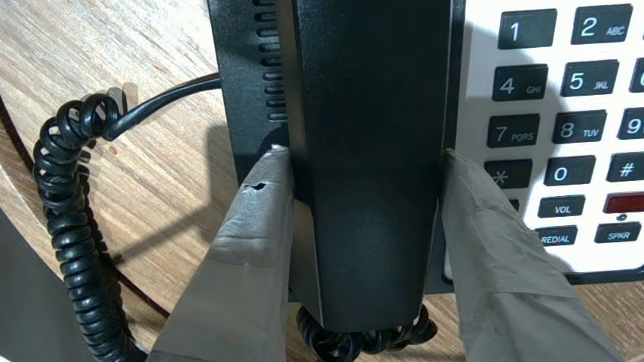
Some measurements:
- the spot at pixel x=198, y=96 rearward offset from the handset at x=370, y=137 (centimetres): 6.3
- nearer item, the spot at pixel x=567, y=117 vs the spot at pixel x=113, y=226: spot at pixel x=567, y=117
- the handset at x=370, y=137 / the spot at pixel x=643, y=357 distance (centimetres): 18.8
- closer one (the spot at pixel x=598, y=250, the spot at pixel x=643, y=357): spot at pixel x=598, y=250
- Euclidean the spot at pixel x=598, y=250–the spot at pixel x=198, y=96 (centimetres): 15.6
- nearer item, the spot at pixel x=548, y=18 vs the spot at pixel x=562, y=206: spot at pixel x=548, y=18
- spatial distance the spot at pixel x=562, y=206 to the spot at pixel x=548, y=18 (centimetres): 6.1
